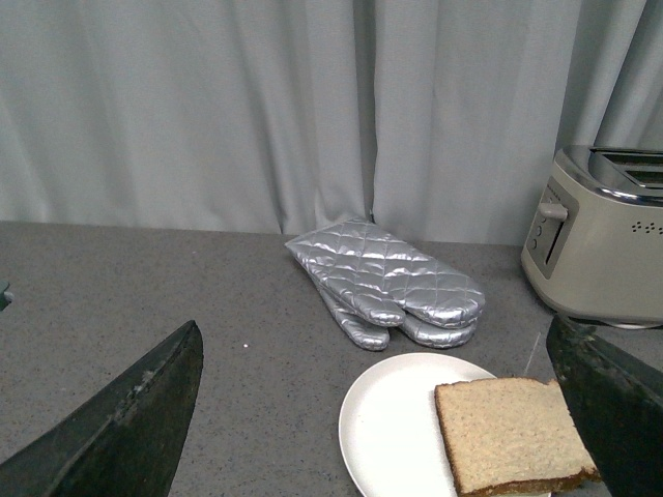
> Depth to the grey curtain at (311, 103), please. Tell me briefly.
The range from the camera to the grey curtain at (311, 103) is 58.5 centimeters.
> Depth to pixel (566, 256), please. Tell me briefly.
The range from the camera to pixel (566, 256) is 50.3 centimeters.
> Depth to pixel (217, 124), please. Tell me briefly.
The range from the camera to pixel (217, 124) is 60.9 centimeters.
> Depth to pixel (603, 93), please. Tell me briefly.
The range from the camera to pixel (603, 93) is 55.3 centimeters.
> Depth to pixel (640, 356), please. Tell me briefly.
The range from the camera to pixel (640, 356) is 49.0 centimeters.
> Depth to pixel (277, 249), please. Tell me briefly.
The range from the camera to pixel (277, 249) is 66.9 centimeters.
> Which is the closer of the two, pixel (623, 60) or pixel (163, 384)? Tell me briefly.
Pixel (623, 60) and pixel (163, 384) differ in depth, and the closer of them is pixel (163, 384).
